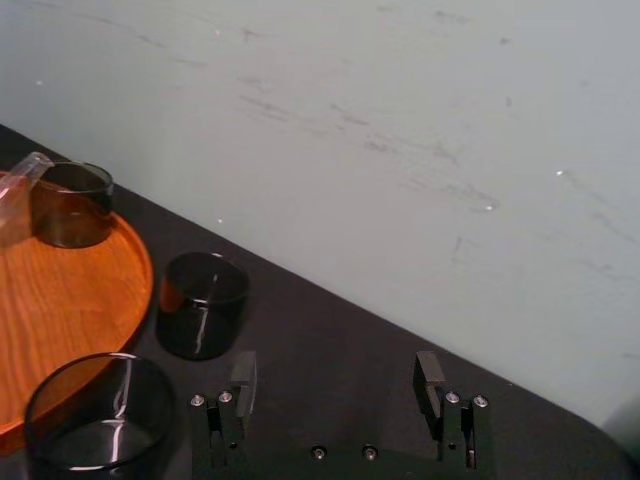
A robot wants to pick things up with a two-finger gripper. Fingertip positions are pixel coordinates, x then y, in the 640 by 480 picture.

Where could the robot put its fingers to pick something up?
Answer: [[146, 293], [254, 314]]

